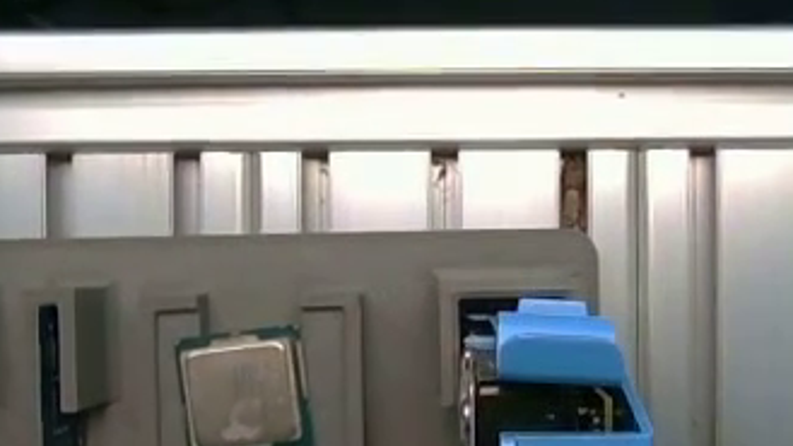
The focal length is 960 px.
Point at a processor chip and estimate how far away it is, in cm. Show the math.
Position in the image: (242, 377)
Edge pixels: (185, 402), (302, 389)
Apparent size = √((302 - 185)² + (402 - 389)²) = 118 px
True size ≈ 3.4 cm
Depth = focal length × true size / apparent size = 960 × 3.4 / 118 = 27.7 cm
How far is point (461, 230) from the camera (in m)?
0.296
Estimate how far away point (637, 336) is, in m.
0.296
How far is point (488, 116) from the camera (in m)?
0.296
